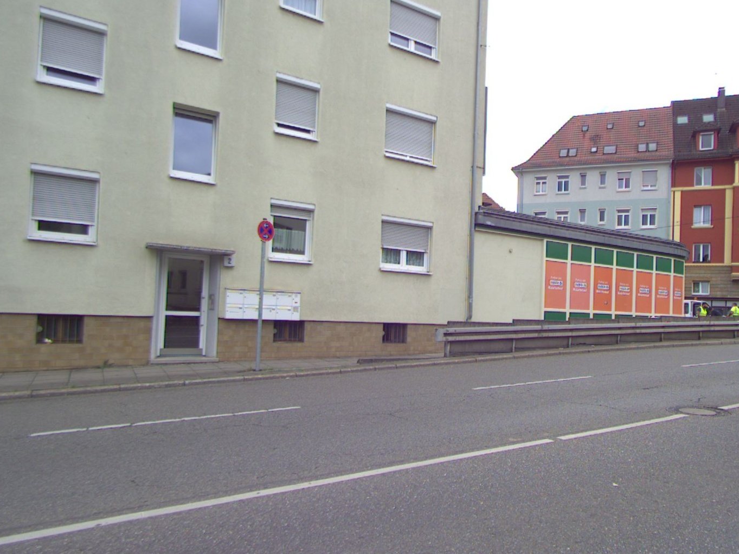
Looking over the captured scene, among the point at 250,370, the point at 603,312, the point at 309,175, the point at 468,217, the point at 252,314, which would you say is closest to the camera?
the point at 250,370

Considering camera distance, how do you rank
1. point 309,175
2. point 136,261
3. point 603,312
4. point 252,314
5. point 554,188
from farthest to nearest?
point 554,188
point 603,312
point 309,175
point 252,314
point 136,261

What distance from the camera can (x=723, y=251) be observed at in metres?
43.8

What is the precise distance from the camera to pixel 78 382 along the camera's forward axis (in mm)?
9234

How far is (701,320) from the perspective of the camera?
57.7 ft

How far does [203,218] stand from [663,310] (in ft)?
46.9

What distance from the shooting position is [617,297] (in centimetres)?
1858

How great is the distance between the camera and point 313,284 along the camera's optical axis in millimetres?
13304

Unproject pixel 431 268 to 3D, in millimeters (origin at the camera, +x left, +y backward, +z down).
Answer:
(-1764, -14929, -246)

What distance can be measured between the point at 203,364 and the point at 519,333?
789 centimetres

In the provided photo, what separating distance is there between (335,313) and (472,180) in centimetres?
568

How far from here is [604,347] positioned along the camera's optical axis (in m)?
14.5

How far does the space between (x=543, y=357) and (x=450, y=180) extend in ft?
18.6

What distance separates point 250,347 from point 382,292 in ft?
11.8

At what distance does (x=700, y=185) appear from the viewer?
4504 cm

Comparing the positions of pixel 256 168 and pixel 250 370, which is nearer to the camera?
pixel 250 370

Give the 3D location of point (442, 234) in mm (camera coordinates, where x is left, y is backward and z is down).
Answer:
(-2087, -15085, -1164)

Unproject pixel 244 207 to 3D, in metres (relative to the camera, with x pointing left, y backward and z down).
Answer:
(2.81, -12.60, -1.52)

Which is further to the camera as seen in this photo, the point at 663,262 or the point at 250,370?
the point at 663,262

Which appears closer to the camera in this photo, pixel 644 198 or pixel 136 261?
pixel 136 261

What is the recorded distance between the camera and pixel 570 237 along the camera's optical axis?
57.1 ft

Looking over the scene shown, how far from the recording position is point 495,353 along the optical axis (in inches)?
514

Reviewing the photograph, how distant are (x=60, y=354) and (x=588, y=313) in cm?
1512
